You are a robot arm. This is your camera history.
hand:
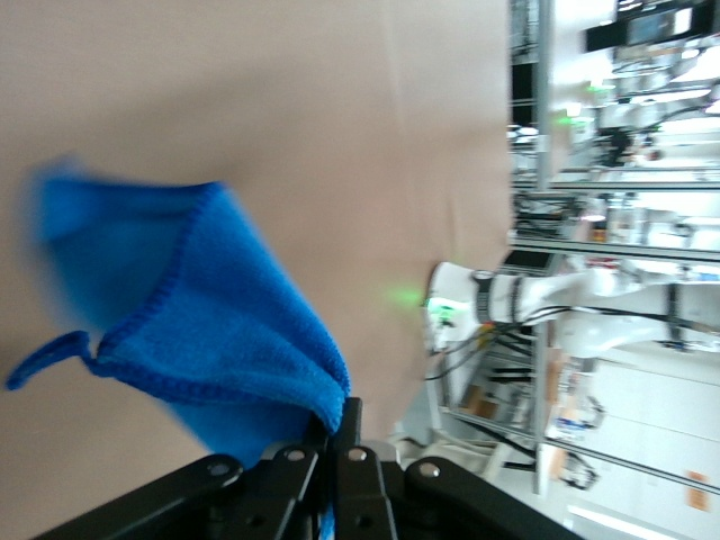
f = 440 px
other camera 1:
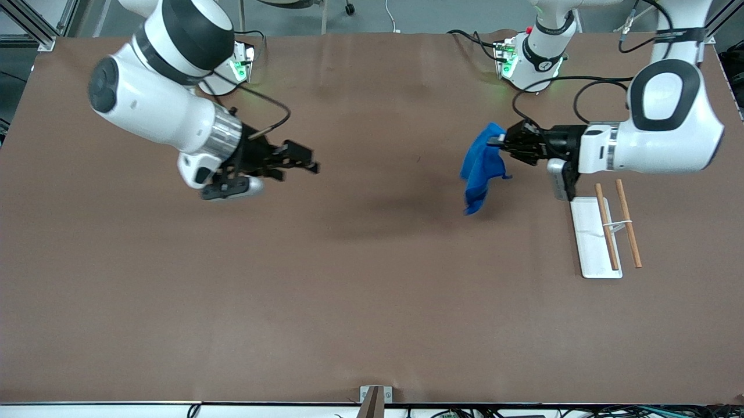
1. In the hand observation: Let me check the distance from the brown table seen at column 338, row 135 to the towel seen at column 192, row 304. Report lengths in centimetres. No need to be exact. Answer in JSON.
{"value_cm": 55}
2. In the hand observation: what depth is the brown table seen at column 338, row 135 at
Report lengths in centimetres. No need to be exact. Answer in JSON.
{"value_cm": 69}
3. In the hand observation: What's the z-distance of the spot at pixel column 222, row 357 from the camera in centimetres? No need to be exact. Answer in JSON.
{"value_cm": 18}
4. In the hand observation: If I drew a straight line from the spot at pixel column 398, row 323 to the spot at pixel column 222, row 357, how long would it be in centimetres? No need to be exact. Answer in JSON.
{"value_cm": 77}
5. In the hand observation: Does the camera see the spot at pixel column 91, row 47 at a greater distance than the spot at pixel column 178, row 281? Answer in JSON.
{"value": true}
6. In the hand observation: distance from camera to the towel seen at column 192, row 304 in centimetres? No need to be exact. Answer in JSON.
{"value_cm": 20}
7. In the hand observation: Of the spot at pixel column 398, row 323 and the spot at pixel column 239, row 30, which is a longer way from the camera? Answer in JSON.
{"value": "spot at pixel column 398, row 323"}
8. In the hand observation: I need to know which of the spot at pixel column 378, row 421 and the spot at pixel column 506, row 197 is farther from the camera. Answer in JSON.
{"value": "spot at pixel column 506, row 197"}
